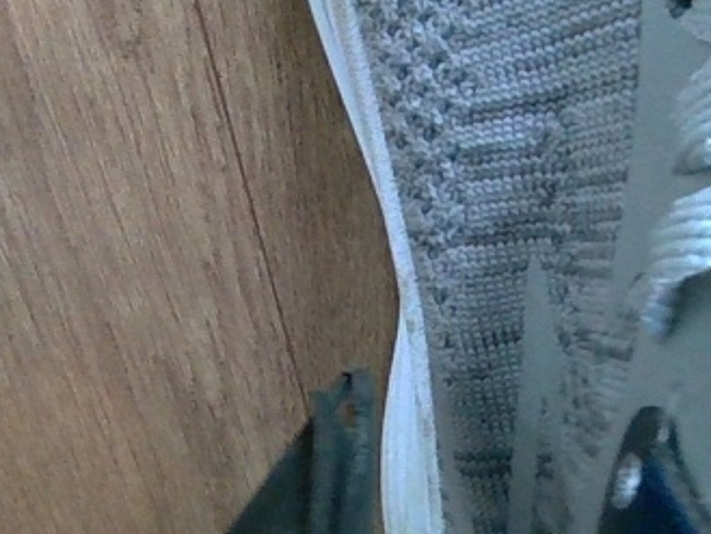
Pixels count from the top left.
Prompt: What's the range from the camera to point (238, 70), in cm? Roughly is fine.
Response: 14 cm

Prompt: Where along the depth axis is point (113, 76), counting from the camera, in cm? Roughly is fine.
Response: 14 cm

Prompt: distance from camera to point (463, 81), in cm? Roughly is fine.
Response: 10 cm

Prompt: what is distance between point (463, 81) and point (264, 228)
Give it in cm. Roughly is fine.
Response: 6 cm

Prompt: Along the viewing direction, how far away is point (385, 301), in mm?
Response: 160 mm

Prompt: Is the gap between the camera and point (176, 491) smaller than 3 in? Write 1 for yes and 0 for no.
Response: 0

